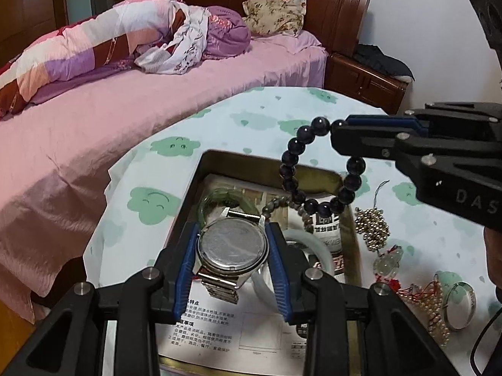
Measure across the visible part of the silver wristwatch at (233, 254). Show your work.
True size ~ 3.2 cm
Edges: (196, 242), (262, 264)
Size in the image = sqrt((262 - 196)**2 + (264 - 242)**2) = 70 px
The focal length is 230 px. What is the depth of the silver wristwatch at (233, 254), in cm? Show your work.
Depth = focal length * true size / size in the image = 230 * 3.2 / 70 = 10.5 cm
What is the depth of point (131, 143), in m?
0.608
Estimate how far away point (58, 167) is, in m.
0.485
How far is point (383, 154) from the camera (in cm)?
10.5
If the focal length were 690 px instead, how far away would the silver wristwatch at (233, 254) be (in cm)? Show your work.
Depth = focal length * true size / size in the image = 690 * 3.2 / 70 = 31.5 cm
